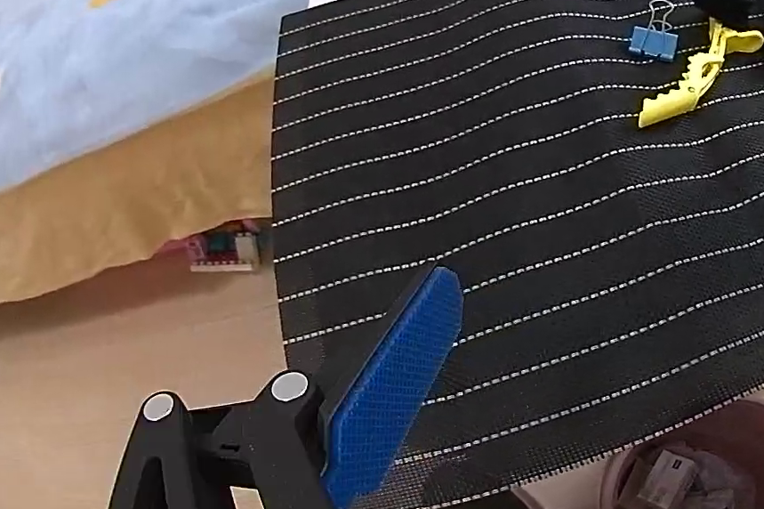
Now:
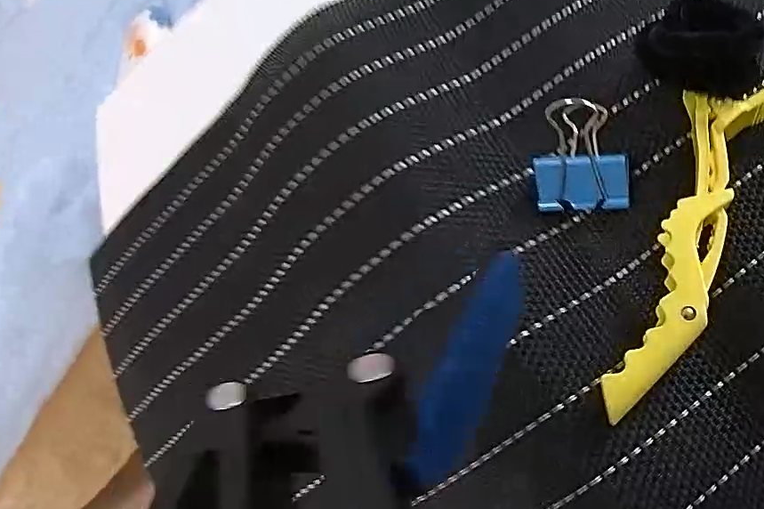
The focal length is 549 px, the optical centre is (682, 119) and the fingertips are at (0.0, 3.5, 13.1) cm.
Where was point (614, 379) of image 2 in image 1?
[650, 101]
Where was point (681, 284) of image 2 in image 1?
[689, 80]
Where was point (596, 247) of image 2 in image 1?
[652, 72]
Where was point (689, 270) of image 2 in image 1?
[695, 77]
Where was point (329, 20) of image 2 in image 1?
out of view
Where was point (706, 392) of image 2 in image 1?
[691, 139]
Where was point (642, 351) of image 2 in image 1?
[665, 96]
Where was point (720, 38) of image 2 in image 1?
[733, 0]
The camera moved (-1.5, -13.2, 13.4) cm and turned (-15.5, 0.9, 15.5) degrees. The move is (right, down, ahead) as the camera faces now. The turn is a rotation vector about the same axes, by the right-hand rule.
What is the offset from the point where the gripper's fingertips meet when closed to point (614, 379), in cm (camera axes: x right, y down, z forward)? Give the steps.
Same point in image 1: (650, 101)
Lens distortion: noticeable, but triangulation still works here
With the camera's turn undone = (650, 101) rotated by (15.5, -0.9, -15.5) degrees = (615, -40)
Parallax in y = -40 - 379 = -419 px
Pixels from centre = -40 - 119 = -159 px
Depth = (focal length * move down - pixels from centre * move ahead) / parallax = (549 * (-13.2) - (-159) * 13.4) / (-419) = (-7246.8 - (-2130.6)) / (-419) = -5116.2 / (-419) = 12.2 cm
Right of the camera ≈ -1.7 cm
Down from the camera ≈ 6.3 cm
Offset = (right, down, depth) - fingertips = (-1.7, 6.3, 12.2) - (0.0, 3.5, 13.1) = (-1.7, 2.8, -0.9) cm
Between the fingers? no
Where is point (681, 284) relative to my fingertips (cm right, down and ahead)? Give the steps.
Same point in image 1: (689, 80)
Lens distortion: small
With the camera's turn undone = (689, 80) rotated by (15.5, -0.9, -15.5) degrees = (648, -73)
Parallax in y = -73 - 284 = -357 px
Pixels from centre = -73 - 119 = -192 px
Depth = (focal length * move down - pixels from centre * move ahead) / parallax = (549 * (-13.2) - (-192) * 13.4) / (-357) = (-7246.8 - (-2572.8)) / (-357) = -4674 / (-357) = 13.1 cm
Right of the camera = (x - centre x) * depth / focal length = (681 - 682) * 13.1 / 549 = 0.0 cm
Down from the camera = (y - centre y) * depth / focal length = (284 - 119) * 13.1 / 549 = 3.9 cm
Offset = (right, down, depth) - fingertips = (0.0, 3.9, 13.1) - (0.0, 3.5, 13.1) = (0.0, 0.4, 0.0) cm
Between the fingers? yes
